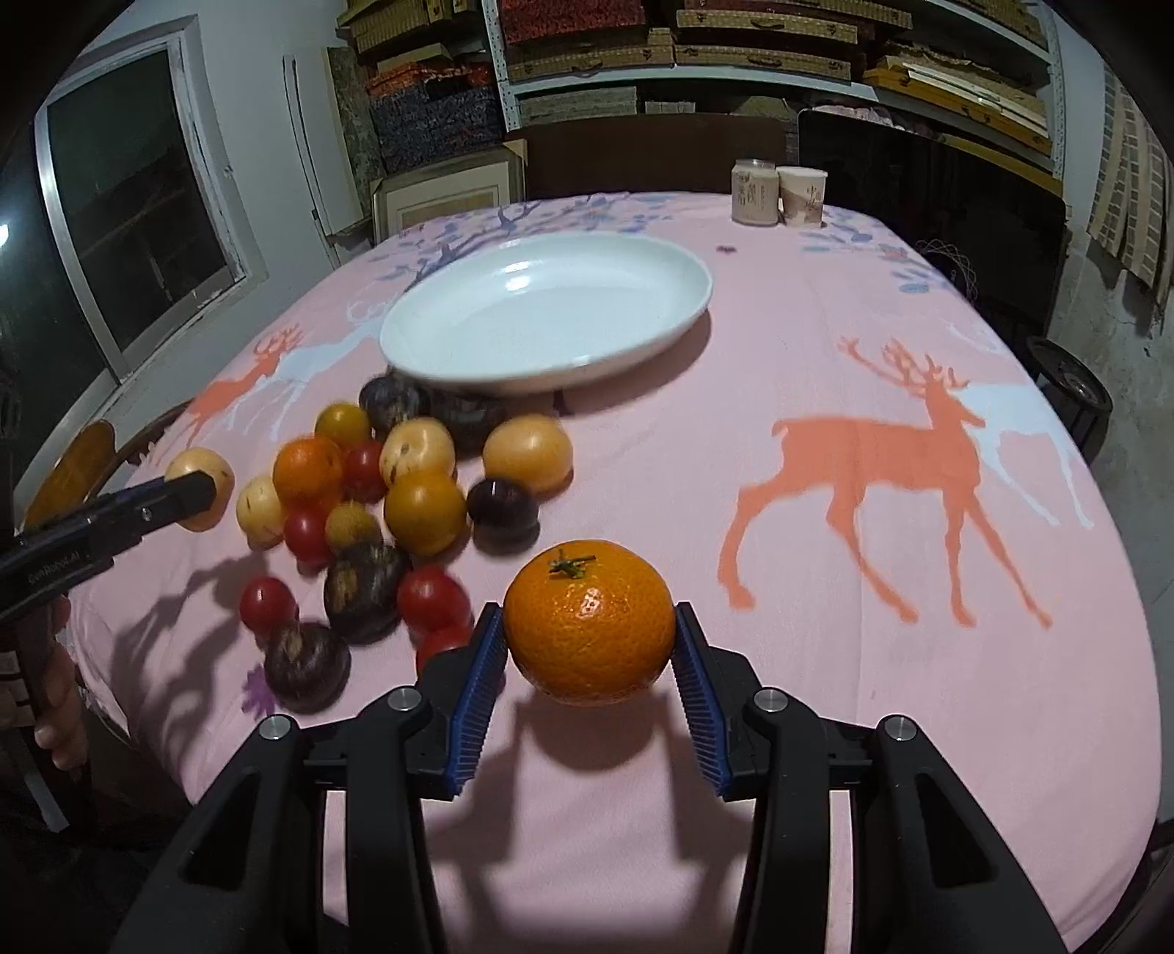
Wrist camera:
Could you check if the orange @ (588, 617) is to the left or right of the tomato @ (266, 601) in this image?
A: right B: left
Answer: A: right
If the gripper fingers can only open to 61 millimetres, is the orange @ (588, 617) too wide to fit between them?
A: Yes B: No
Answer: B: No
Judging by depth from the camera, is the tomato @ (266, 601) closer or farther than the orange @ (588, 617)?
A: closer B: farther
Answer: B: farther
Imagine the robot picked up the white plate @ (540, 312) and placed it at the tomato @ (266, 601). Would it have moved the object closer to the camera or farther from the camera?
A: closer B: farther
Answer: A: closer
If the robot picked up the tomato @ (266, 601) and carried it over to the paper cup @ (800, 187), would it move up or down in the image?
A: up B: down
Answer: A: up
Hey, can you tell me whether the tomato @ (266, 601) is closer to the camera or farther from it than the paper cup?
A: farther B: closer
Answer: B: closer
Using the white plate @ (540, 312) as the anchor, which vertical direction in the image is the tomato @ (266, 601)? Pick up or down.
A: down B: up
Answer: A: down
